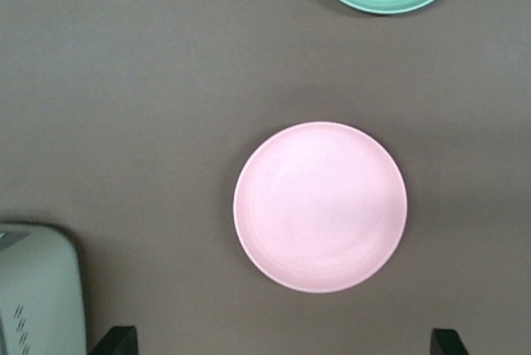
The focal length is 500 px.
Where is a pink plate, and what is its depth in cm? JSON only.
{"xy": [320, 200], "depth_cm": 58.8}
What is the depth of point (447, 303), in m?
0.62
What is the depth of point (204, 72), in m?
0.56
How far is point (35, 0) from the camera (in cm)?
53.9
